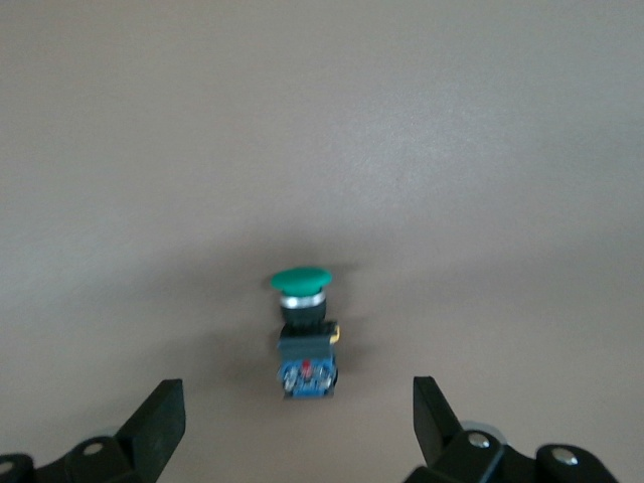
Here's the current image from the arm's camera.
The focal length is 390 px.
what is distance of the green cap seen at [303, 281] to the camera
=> 24.3 cm.
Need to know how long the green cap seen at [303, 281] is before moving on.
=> Roughly 3.7 cm at its longest.
